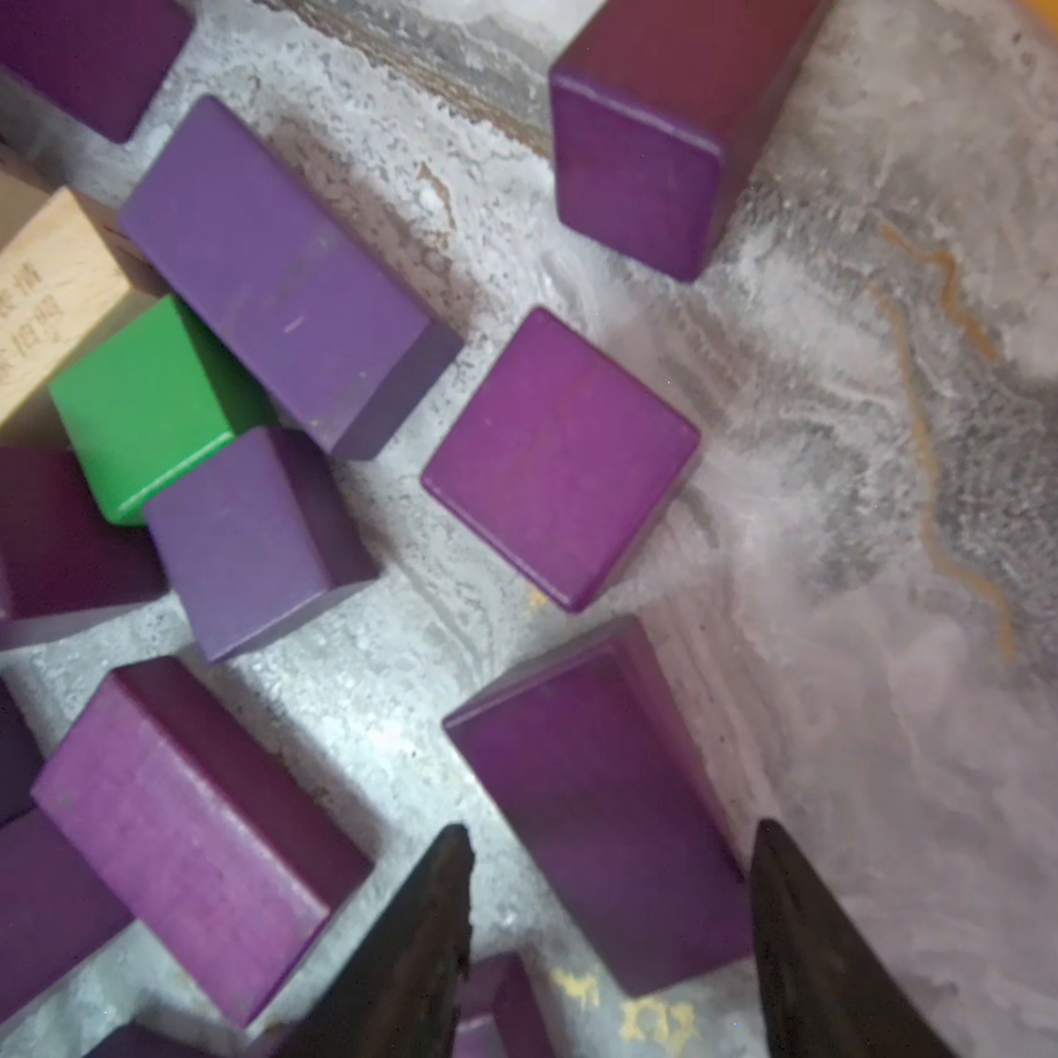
If I nudge the purple bar seen at column 575, row 743 closer to the purple cube seen at column 322, row 321, which way does it travel in the photo, right or left? -> left
To tow the purple bar seen at column 575, row 743 over to the green block seen at column 157, row 398, which way should the robot drag it, right or left? -> left
To get the green block seen at column 157, row 398 sliding away from the purple cube seen at column 322, row 321, which side of it do I hit, left or right, camera view? -> right
